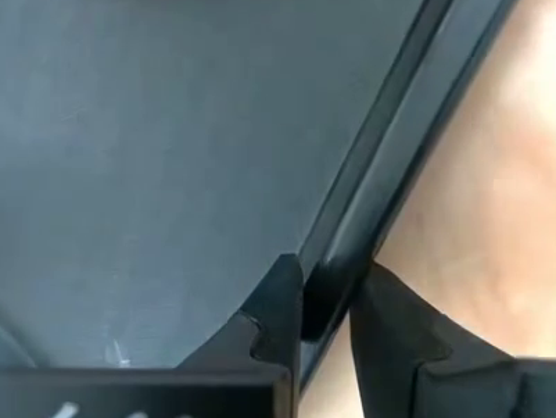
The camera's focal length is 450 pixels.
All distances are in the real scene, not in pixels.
From the spot at (161, 107) to the spot at (380, 333) it is 10 centimetres.
From the spot at (165, 174) to the spot at (434, 333) it is 10 centimetres.
From the spot at (110, 213) to the spot at (275, 217) it is 6 centimetres.
